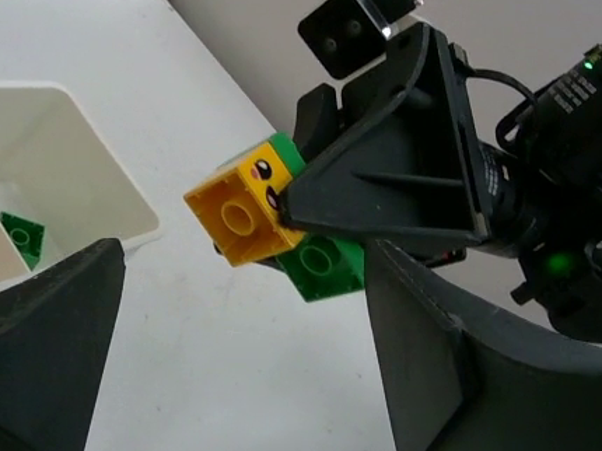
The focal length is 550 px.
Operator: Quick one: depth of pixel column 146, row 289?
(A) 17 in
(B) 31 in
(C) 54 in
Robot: A
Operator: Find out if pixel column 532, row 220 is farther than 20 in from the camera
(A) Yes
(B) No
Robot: B
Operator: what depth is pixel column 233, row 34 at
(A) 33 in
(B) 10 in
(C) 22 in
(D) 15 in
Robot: A
